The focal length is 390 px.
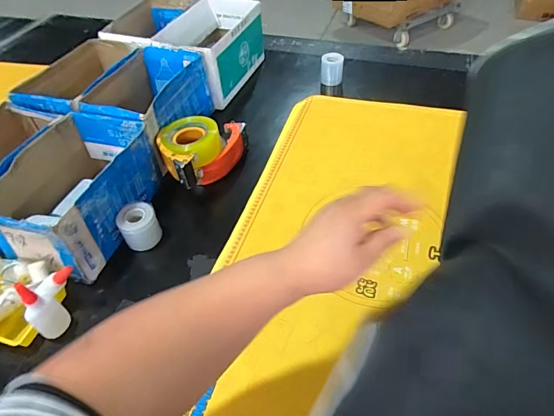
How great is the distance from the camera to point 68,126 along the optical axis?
767 mm

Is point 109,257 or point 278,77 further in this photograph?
point 278,77

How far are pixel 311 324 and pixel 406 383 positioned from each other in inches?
6.82

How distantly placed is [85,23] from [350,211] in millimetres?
1500

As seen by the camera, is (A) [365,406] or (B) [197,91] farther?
(B) [197,91]

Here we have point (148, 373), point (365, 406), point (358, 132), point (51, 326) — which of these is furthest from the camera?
point (358, 132)

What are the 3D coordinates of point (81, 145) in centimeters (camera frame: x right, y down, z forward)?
(-40.8, -13.1, 80.8)

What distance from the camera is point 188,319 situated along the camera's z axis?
317mm

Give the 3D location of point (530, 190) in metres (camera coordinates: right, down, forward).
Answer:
(0.370, -0.026, 0.571)

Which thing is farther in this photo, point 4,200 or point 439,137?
point 439,137

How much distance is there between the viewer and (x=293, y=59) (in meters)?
1.20

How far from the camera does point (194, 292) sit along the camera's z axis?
0.33 metres

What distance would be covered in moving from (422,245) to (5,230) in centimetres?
67.3

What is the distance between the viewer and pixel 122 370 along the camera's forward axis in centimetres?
29.2

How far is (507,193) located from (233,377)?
0.48 meters

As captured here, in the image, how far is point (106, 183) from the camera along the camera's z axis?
2.158 ft

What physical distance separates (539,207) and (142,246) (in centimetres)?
65.2

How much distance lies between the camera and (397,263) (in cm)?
61.2

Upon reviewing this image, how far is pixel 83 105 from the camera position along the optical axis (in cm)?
78.7

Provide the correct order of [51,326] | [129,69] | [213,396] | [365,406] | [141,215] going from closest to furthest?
[365,406], [213,396], [51,326], [141,215], [129,69]

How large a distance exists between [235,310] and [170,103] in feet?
2.06

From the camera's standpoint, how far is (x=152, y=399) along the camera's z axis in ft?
0.97

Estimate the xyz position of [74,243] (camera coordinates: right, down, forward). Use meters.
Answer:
(-0.318, 0.055, 0.606)
